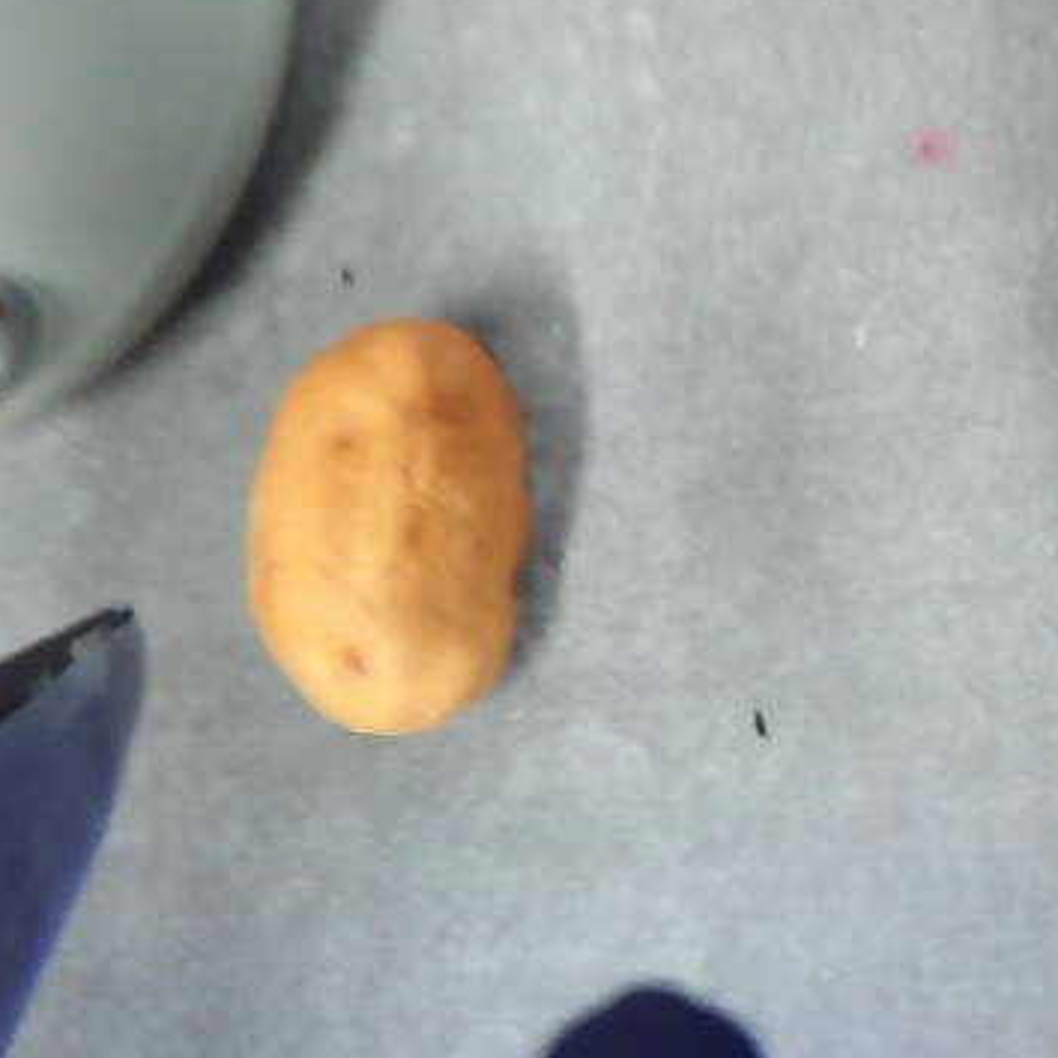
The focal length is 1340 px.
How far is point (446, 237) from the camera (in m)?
0.36
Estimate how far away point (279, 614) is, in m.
0.30
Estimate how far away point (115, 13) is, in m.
0.32
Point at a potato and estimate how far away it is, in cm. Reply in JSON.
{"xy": [390, 521], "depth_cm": 28.9}
